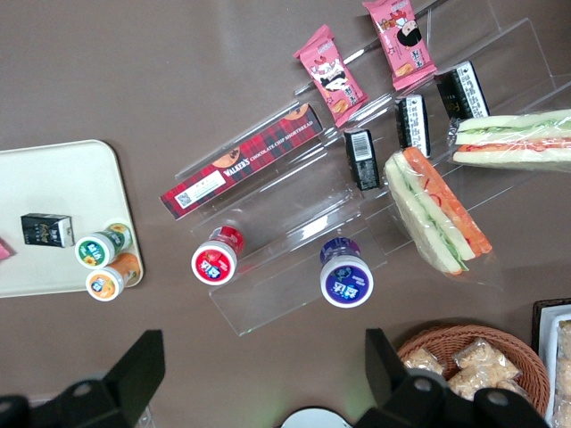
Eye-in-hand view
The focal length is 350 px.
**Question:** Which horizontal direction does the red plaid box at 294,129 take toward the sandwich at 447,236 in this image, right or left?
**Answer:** right

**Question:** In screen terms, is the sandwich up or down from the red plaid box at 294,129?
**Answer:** down

